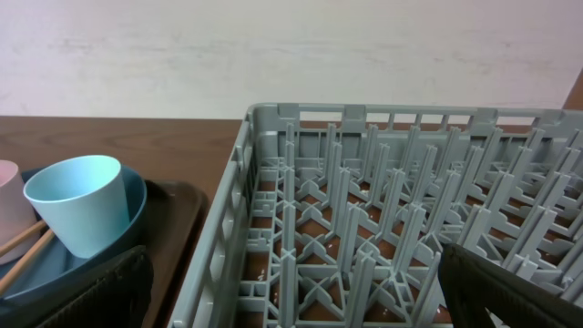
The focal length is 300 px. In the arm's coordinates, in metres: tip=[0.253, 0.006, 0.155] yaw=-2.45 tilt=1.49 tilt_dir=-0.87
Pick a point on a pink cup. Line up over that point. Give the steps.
Pink cup: at (16, 213)
Where the gripper would land: below the picture
Gap right in the picture: about -0.258 m
Gap up in the picture: about 0.148 m
Picture right, in the arm's axes = (cos(yaw), sin(yaw)) = (cos(-2.45), sin(-2.45)) = (-0.770, -0.638)
Picture up, in the arm's axes = (-sin(yaw), cos(yaw)) = (0.638, -0.770)
Move = gap right * picture right + gap up * picture up = -0.258 * (-0.770, -0.638) + 0.148 * (0.638, -0.770) = (0.293, 0.051) m
Goal = tip + move = (0.253, 0.006) + (0.293, 0.051) = (0.546, 0.057) m
Distance to move = sqrt(0.293^2 + 0.051^2) = 0.297 m
Already lined up (within 0.02 m)? 0.297 >= 0.02, so no
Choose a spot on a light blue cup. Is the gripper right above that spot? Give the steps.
Light blue cup: at (82, 179)
Where the gripper would land: below the picture
Gap right in the picture: about -0.213 m
Gap up in the picture: about 0.184 m
Picture right, in the arm's axes = (cos(yaw), sin(yaw)) = (cos(-2.45), sin(-2.45)) = (-0.770, -0.638)
Picture up, in the arm's axes = (-sin(yaw), cos(yaw)) = (0.638, -0.770)
Move = gap right * picture right + gap up * picture up = -0.213 * (-0.770, -0.638) + 0.184 * (0.638, -0.770) = (0.281, -0.006) m
Goal = tip + move = (0.253, 0.006) + (0.281, -0.006) = (0.534, 0.000) m
Distance to move = sqrt(0.281^2 + (-0.006)^2) = 0.281 m
Lined up (within 0.02 m)? 0.281 >= 0.02, so no
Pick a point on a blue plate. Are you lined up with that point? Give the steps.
Blue plate: at (56, 265)
Where the gripper would land: below the picture
Gap right in the picture: about -0.231 m
Gap up in the picture: about 0.132 m
Picture right, in the arm's axes = (cos(yaw), sin(yaw)) = (cos(-2.45), sin(-2.45)) = (-0.770, -0.638)
Picture up, in the arm's axes = (-sin(yaw), cos(yaw)) = (0.638, -0.770)
Move = gap right * picture right + gap up * picture up = -0.231 * (-0.770, -0.638) + 0.132 * (0.638, -0.770) = (0.262, 0.046) m
Goal = tip + move = (0.253, 0.006) + (0.262, 0.046) = (0.515, 0.052) m
Distance to move = sqrt(0.262^2 + 0.046^2) = 0.266 m
Lined up (within 0.02 m)? 0.266 >= 0.02, so no
